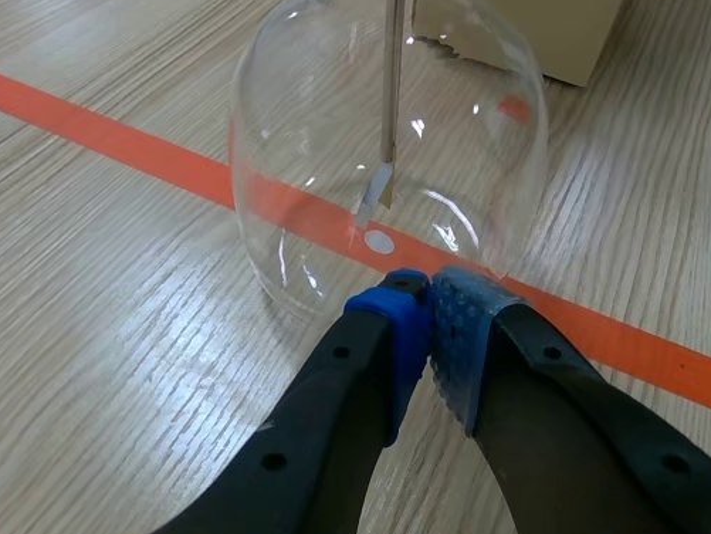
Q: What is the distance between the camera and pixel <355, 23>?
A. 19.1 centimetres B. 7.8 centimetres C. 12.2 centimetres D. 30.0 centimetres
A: C
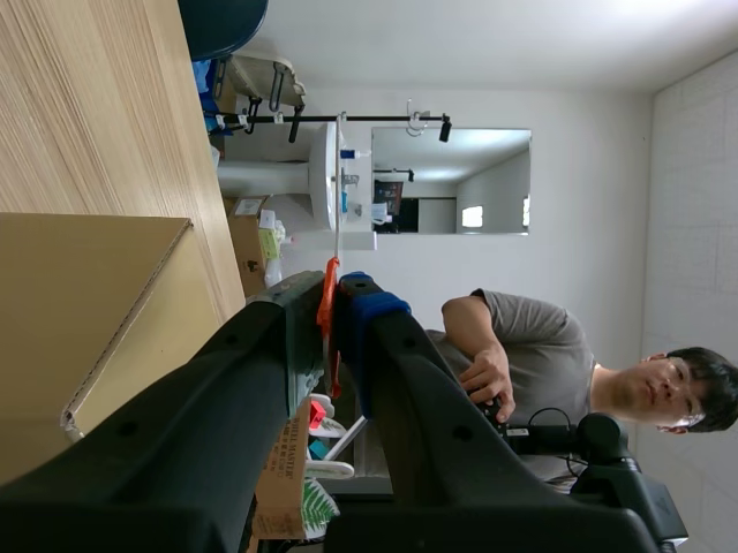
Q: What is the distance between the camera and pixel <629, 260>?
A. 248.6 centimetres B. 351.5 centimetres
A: A
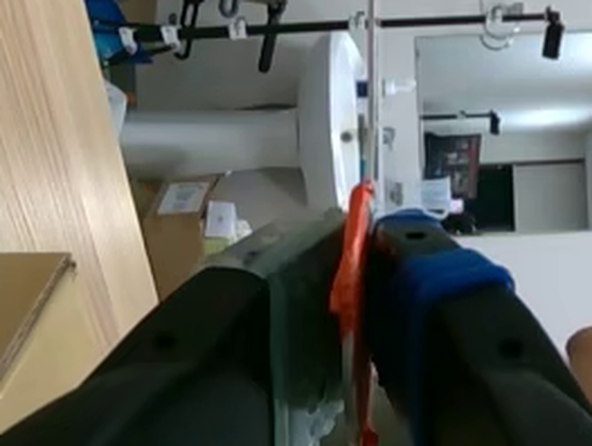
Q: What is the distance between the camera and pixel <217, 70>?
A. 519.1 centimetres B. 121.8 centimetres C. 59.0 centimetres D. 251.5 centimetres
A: D
